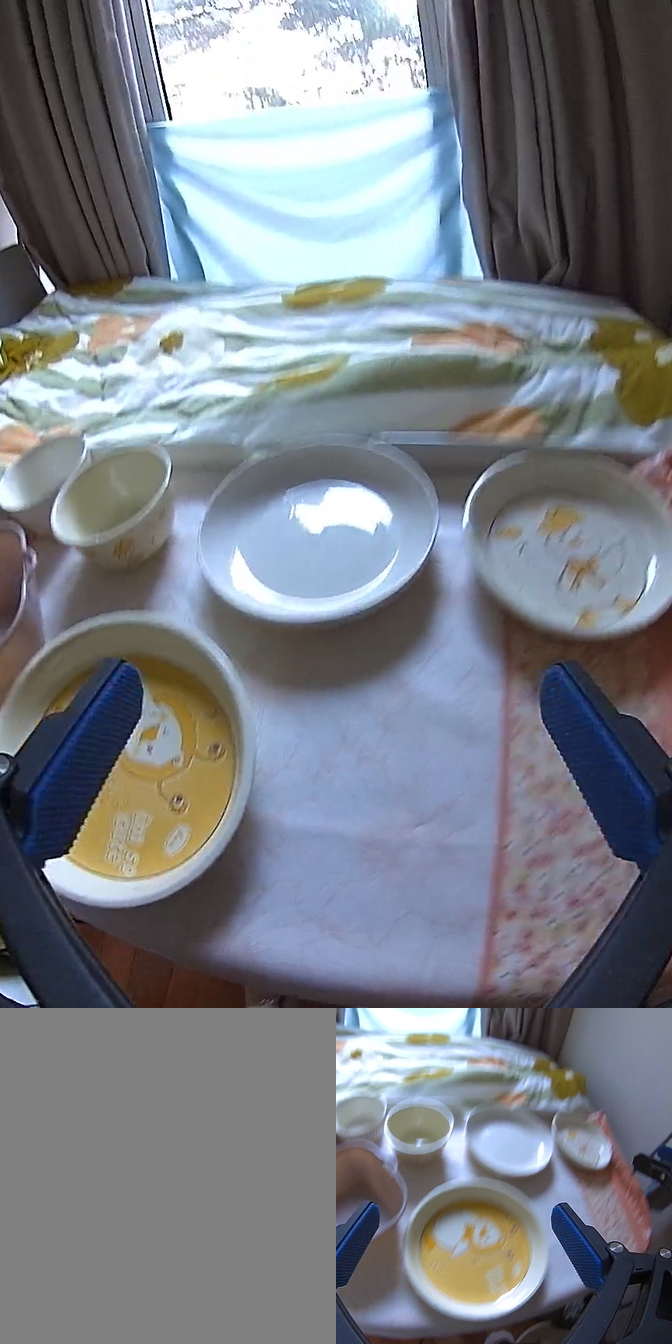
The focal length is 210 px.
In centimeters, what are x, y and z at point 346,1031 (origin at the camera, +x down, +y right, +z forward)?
(-91.4, -98.8, 77.4)

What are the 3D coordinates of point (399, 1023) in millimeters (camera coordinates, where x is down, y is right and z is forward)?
(-1024, -673, 961)

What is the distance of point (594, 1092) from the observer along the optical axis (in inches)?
42.13

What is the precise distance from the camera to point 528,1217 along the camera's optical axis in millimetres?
299

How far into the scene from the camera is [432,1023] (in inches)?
41.75

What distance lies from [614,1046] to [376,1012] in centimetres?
152.3

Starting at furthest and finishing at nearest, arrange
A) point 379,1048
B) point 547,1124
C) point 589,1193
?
1. point 379,1048
2. point 547,1124
3. point 589,1193

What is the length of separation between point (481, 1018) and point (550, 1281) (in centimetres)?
151.4

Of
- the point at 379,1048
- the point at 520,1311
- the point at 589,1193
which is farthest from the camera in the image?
the point at 379,1048

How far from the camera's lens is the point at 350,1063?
64.9cm

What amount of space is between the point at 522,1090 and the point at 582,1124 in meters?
0.399

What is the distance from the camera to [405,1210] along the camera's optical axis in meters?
0.274

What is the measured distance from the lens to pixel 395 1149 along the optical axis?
0.269 metres

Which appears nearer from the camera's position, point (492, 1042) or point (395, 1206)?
point (395, 1206)

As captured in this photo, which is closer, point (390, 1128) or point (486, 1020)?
point (390, 1128)

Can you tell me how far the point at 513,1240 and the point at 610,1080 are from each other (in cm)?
105.4

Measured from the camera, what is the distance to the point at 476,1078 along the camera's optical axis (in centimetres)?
69.8

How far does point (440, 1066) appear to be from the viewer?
2.689 ft

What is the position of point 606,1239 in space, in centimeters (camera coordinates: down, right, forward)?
(13.0, 20.5, 35.7)

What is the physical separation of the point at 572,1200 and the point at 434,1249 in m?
0.267

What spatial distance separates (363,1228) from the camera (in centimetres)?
8.0

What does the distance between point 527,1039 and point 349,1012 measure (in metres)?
1.321

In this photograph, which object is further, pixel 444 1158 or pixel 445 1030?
pixel 445 1030
